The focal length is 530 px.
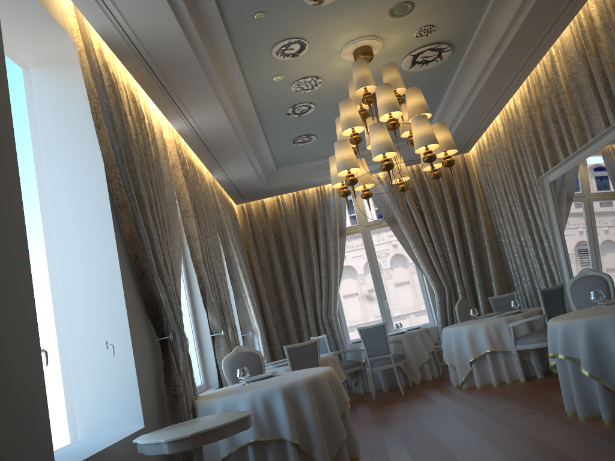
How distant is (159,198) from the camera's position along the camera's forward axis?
5.54 metres

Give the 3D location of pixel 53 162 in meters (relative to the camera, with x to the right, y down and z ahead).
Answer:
(-2.22, -0.59, 4.65)

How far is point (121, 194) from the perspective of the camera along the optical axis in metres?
4.60

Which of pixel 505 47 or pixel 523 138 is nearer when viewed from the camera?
pixel 505 47

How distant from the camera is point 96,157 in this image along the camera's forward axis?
4.64m

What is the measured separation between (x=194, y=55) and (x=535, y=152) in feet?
18.6

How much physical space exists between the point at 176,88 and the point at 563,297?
17.4 feet

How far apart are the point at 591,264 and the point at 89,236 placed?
5811 millimetres

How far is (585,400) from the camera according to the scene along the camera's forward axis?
14.8ft

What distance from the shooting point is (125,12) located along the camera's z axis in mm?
4376

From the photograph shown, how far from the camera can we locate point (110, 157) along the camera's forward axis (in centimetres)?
456

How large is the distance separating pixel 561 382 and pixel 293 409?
244 centimetres

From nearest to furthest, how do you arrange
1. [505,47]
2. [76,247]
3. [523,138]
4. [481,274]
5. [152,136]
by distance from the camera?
[76,247] < [152,136] < [505,47] < [523,138] < [481,274]

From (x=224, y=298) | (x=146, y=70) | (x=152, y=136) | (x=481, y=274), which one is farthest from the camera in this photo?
(x=481, y=274)

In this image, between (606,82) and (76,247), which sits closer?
(76,247)

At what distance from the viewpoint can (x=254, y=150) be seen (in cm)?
862

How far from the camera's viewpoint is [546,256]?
8700 millimetres

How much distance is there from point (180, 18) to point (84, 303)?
8.52 feet

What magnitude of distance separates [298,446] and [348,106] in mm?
3496

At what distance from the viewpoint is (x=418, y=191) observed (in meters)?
11.0

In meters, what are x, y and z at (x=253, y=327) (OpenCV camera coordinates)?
(-0.98, 1.74, 9.57)

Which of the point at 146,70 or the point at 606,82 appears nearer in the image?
the point at 146,70

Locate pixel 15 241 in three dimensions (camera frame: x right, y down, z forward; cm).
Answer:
(-164, 6, 299)
